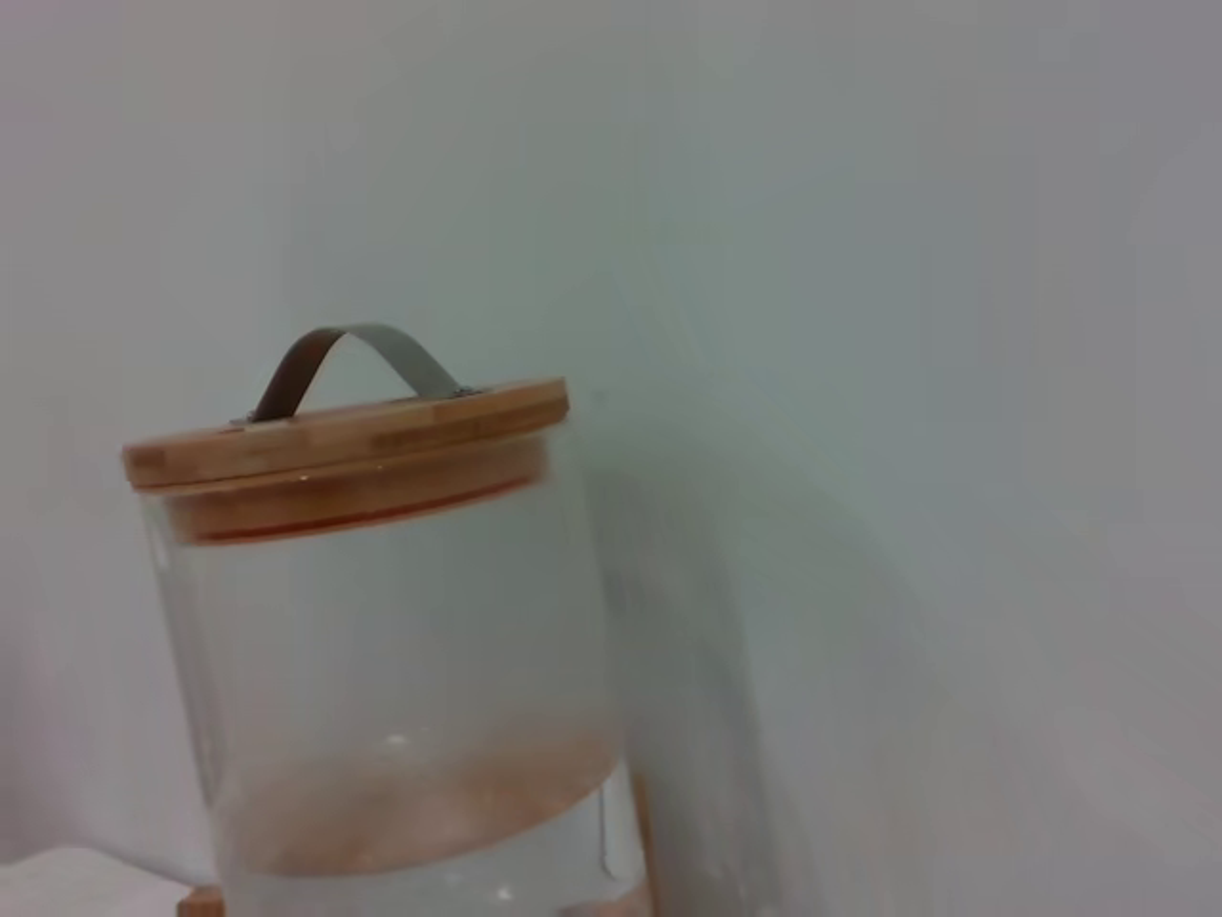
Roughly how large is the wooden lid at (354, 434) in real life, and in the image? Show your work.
True span ~ 14.4 cm
Endpoints: (126, 468), (568, 404)
Apparent span = sqrt((568 - 126)**2 + (468 - 404)**2) = 447 px
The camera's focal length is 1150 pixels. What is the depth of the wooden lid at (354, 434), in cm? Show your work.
Depth = focal length * true span / apparent span = 1150 * 14.4 / 447 = 37.0 cm
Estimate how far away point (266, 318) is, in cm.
63.7
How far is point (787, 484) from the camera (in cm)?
44.5
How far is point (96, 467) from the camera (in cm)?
80.0
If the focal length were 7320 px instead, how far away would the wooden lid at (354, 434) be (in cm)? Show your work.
Depth = focal length * true span / apparent span = 7320 * 14.4 / 447 = 235.8 cm
